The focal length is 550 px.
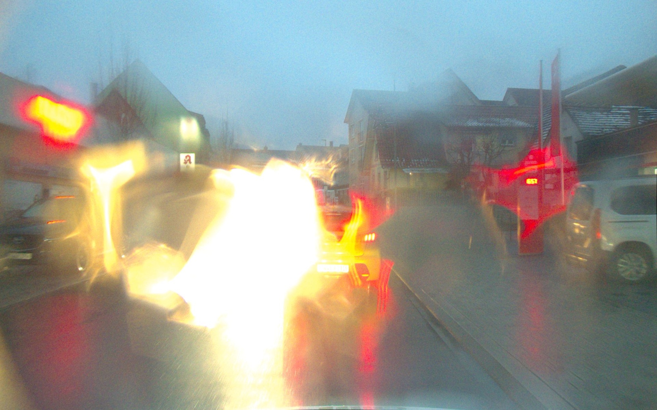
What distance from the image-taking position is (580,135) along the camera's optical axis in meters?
33.3

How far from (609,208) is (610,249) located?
2.22ft

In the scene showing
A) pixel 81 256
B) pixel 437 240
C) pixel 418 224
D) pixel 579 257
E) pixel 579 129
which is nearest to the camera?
pixel 579 257

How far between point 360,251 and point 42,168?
564 inches

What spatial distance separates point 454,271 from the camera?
465 inches

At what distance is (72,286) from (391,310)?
6.56 m

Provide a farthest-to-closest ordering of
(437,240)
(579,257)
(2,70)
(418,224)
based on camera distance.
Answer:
(418,224)
(437,240)
(2,70)
(579,257)

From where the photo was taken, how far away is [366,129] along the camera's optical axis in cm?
5703

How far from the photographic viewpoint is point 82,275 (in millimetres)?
11739

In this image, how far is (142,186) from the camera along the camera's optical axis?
31159 mm

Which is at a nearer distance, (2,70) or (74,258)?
(74,258)

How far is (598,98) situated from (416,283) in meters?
13.5

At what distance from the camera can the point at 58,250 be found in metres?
11.3

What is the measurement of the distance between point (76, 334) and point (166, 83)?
46.7 meters

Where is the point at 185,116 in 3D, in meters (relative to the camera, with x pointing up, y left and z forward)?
(7.43, 13.57, 50.66)

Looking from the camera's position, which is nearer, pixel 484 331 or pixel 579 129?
pixel 484 331

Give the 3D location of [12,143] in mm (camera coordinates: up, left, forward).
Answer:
(1714, 9899, 16990)

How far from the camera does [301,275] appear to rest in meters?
8.74

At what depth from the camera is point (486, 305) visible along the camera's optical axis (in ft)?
25.9

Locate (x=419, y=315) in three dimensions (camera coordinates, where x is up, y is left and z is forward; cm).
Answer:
(-147, -115, 745)

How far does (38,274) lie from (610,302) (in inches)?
418

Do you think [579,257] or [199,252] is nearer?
[579,257]

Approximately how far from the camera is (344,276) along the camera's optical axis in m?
8.74
